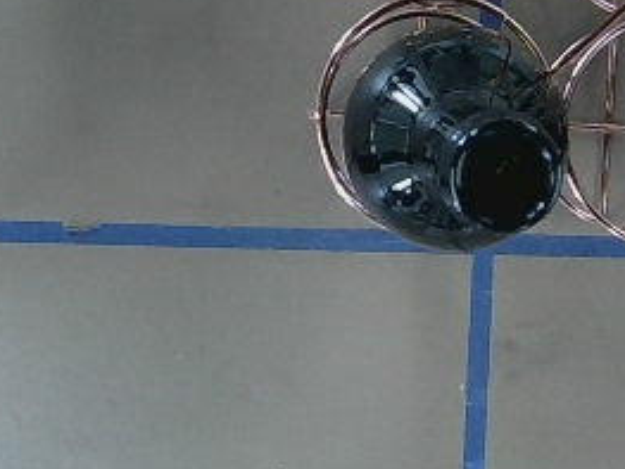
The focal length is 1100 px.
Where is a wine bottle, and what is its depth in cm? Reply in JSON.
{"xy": [414, 139], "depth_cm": 31.8}
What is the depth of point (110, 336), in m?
0.49
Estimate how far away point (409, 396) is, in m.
0.50
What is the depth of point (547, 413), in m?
0.51
